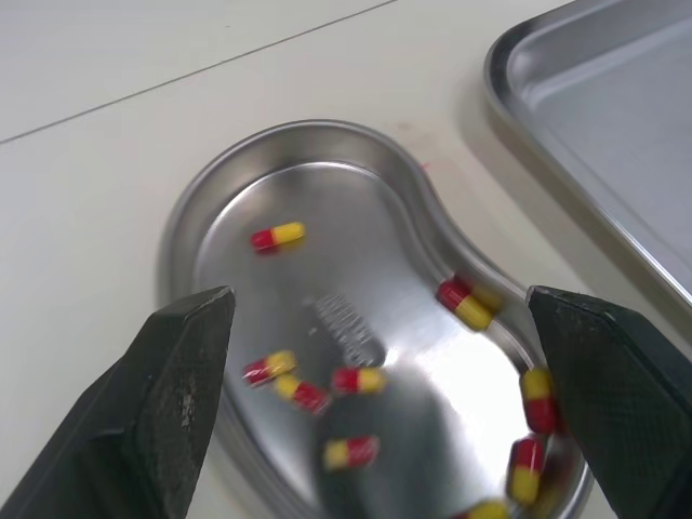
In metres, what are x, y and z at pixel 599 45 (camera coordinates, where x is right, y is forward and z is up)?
(0.131, 0.223, 0.112)

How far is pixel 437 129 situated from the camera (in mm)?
211

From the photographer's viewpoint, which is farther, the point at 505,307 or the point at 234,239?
the point at 234,239

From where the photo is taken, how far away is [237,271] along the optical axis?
17.6 centimetres

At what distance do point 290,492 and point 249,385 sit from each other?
0.038m

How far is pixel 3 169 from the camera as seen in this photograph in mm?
221

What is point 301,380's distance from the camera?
0.155 m

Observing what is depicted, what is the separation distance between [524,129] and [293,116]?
0.115 metres

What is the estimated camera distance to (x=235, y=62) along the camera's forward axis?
25.0cm

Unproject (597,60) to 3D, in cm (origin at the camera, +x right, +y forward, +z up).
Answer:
(13.2, 22.6, 10.6)

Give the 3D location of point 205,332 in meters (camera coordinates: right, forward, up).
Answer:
(-0.028, 0.081, -0.014)

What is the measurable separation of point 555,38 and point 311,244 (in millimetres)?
160

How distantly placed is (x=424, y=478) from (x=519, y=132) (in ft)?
0.456

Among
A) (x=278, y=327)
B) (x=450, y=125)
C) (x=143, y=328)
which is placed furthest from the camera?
(x=450, y=125)

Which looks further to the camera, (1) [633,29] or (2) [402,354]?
(1) [633,29]

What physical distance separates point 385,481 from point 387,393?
0.028 meters

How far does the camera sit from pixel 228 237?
7.13 inches

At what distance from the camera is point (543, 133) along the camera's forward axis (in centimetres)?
17.4

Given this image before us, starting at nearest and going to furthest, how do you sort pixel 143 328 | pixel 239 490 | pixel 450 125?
pixel 143 328 < pixel 239 490 < pixel 450 125

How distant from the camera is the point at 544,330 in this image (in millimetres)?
96

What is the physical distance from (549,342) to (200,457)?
75 mm

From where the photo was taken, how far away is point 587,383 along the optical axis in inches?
3.07
